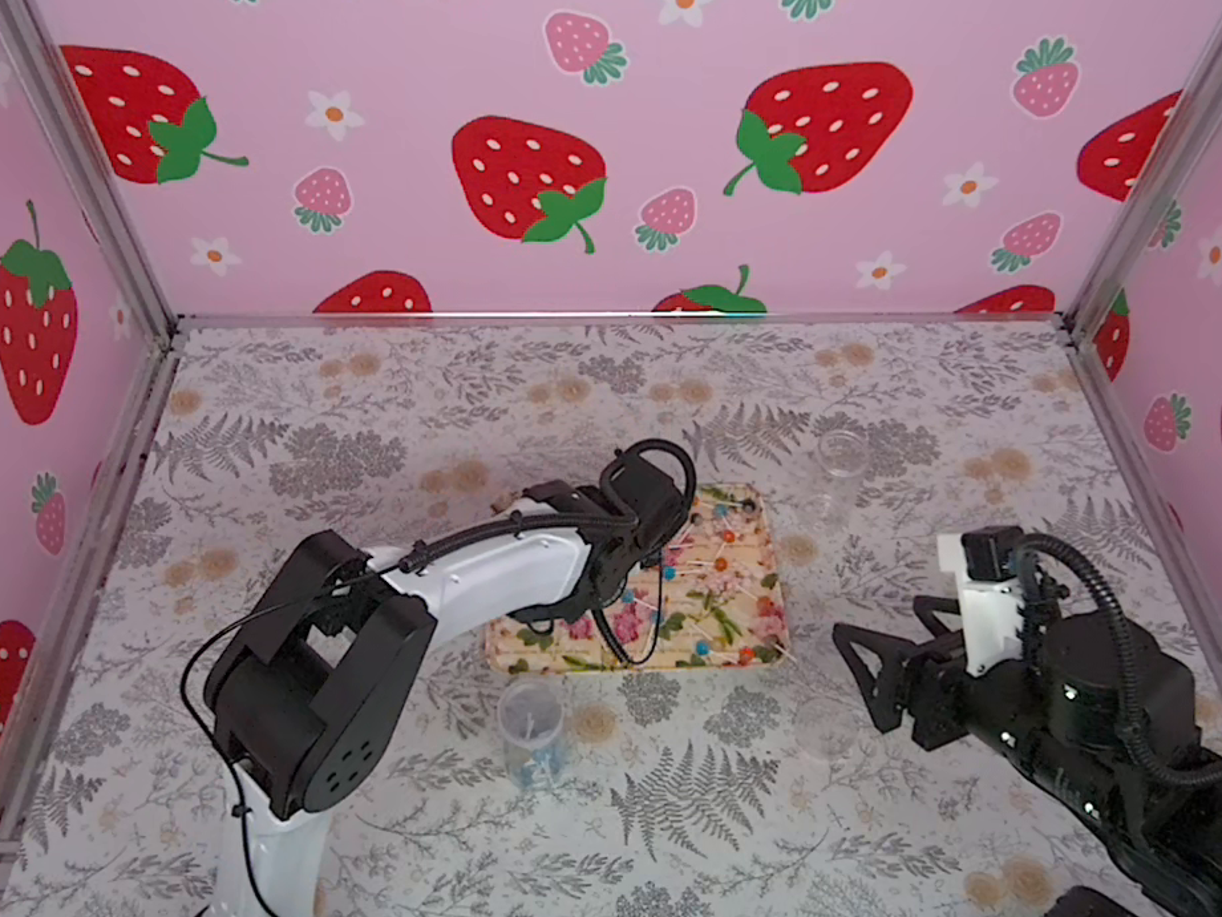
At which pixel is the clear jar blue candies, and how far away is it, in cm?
(535, 742), 79.1 cm
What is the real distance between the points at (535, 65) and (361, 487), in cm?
49.0
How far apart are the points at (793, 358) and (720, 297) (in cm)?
12.8
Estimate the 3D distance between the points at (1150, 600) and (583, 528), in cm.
67.0
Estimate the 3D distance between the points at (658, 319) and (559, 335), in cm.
13.5
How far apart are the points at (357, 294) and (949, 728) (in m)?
0.890
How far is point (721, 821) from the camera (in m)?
0.853
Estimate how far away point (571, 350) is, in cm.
121.4
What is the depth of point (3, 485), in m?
1.003
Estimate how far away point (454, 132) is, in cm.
107.7
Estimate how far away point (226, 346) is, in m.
1.215
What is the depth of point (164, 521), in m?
1.054
